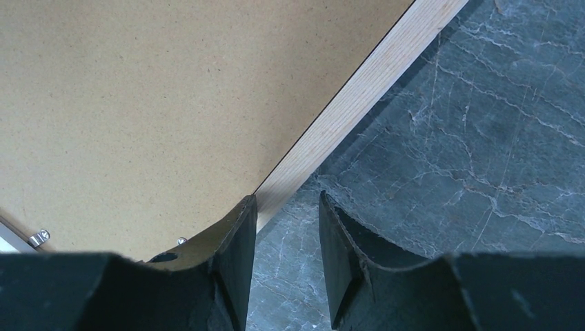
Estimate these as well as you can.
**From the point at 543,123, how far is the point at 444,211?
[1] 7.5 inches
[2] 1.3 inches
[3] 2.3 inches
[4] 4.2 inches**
3

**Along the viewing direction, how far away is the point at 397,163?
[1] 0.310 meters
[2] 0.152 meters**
2

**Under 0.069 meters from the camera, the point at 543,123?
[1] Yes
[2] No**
2

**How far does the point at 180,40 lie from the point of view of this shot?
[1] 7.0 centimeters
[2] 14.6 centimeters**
2

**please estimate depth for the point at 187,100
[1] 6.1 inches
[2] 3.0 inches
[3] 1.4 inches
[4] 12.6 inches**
1

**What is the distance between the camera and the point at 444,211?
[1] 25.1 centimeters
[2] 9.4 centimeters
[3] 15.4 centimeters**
3

